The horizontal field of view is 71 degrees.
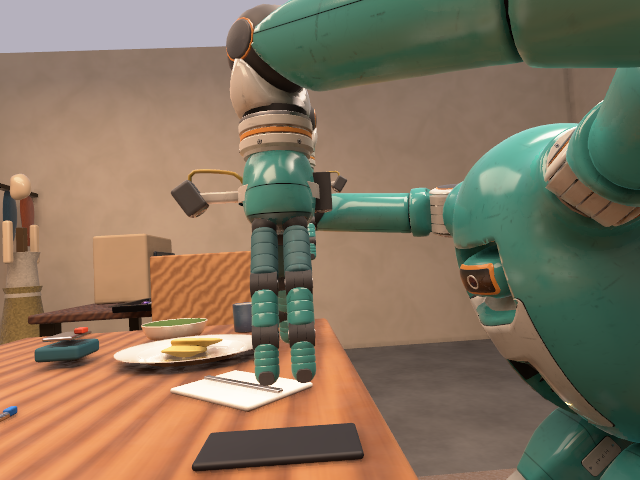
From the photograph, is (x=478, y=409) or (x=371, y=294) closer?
(x=478, y=409)

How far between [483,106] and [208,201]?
5136 millimetres

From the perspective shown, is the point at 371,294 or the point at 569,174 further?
the point at 371,294

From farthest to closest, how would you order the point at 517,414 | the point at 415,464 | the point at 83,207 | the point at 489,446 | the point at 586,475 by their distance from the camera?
1. the point at 83,207
2. the point at 517,414
3. the point at 489,446
4. the point at 415,464
5. the point at 586,475

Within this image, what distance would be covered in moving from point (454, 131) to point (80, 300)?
170.53 inches

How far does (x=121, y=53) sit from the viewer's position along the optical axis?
4720 millimetres

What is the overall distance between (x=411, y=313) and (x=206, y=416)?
4.348 meters

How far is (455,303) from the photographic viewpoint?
4.759m

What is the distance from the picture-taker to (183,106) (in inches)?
185.95

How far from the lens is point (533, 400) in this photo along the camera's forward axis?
270.6 cm

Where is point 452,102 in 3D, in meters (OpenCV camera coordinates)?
(1.456, -1.511, 4.885)

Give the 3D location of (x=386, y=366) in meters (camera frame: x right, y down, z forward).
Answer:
(0.567, 1.079, 3.792)

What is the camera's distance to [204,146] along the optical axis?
471.1cm

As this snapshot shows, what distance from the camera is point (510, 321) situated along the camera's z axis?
656 millimetres

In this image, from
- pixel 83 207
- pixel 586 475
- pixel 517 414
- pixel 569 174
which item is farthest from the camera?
pixel 83 207

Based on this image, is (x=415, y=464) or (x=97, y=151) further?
(x=97, y=151)

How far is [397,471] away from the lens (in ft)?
1.267

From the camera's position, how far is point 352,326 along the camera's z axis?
15.374ft

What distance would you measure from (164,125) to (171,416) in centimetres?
460.8

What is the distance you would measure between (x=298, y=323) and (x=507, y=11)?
20.5 cm

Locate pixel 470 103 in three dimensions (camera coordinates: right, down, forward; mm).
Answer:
(1657, -1503, 4895)

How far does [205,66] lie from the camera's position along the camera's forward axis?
476.0cm

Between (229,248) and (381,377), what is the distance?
2.114 metres
